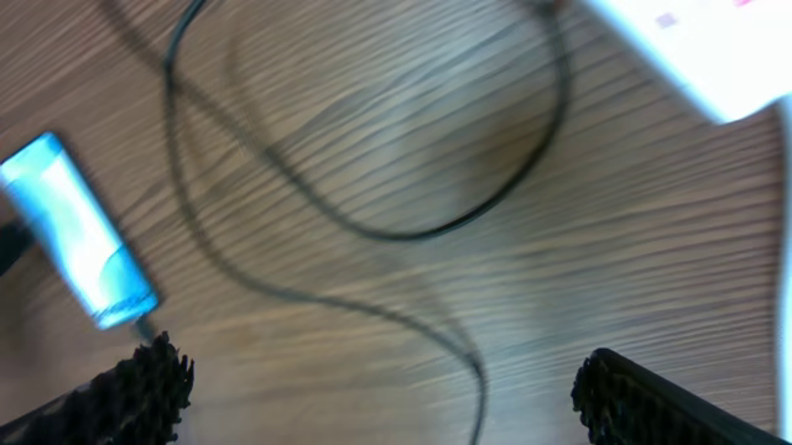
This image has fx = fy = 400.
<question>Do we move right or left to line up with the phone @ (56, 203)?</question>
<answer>Left for the phone.</answer>
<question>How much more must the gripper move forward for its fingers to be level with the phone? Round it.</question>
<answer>0.22 meters or so.</answer>
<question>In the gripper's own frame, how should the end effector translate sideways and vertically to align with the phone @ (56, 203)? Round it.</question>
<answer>The gripper should go 0.27 meters to the left and 0.05 meters down.</answer>
